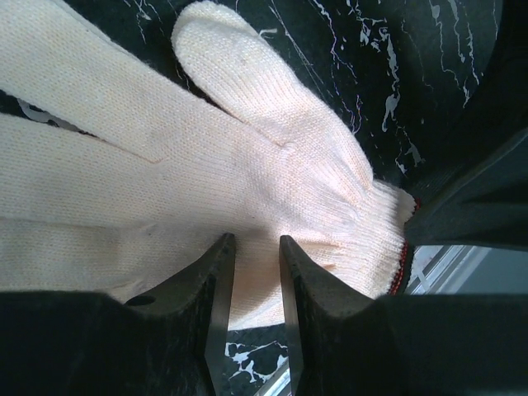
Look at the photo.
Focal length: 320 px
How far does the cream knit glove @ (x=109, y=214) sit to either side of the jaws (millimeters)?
left 56 mm

